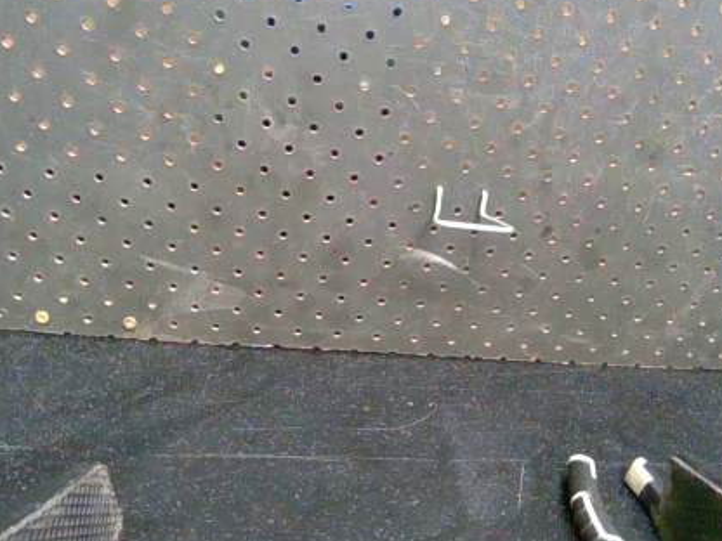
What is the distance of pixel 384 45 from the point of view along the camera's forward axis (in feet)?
0.999

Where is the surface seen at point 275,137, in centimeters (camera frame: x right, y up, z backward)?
(-4.9, 7.5, -32.2)

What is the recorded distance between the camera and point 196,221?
0.340 metres

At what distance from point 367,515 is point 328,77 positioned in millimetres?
233

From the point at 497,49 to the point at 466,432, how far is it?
0.728 feet

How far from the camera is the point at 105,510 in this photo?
9.7 centimetres

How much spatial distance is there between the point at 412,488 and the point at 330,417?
0.217 ft

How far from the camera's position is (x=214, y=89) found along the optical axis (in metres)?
0.309

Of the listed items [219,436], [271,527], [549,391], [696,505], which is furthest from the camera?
[549,391]

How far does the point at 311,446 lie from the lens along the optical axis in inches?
12.37

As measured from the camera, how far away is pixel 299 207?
34.2 cm

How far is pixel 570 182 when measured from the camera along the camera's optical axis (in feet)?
1.131

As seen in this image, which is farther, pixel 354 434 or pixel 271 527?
pixel 354 434

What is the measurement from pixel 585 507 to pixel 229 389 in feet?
0.703

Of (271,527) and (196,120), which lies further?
(196,120)

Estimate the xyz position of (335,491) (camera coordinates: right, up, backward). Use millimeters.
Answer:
(-13, -116, -291)

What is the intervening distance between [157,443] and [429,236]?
0.199 m

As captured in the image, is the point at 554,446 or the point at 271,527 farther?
the point at 554,446

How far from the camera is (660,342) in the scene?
40.6cm

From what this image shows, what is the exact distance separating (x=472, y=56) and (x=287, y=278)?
17.2 cm

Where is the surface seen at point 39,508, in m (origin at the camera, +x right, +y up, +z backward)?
(-0.046, -0.034, -0.080)

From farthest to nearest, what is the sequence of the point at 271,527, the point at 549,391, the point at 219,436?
1. the point at 549,391
2. the point at 219,436
3. the point at 271,527

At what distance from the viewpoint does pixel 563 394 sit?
379 millimetres
